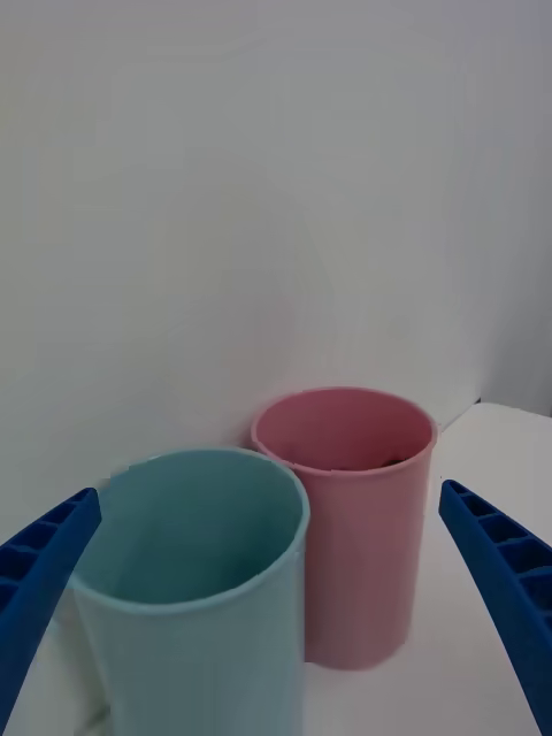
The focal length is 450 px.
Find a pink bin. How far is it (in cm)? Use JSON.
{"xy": [365, 474], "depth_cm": 33.5}
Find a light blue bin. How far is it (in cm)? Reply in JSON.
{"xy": [181, 568], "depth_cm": 38.9}
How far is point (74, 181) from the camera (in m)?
0.28
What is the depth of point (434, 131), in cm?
57.0
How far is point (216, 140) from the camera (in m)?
0.35
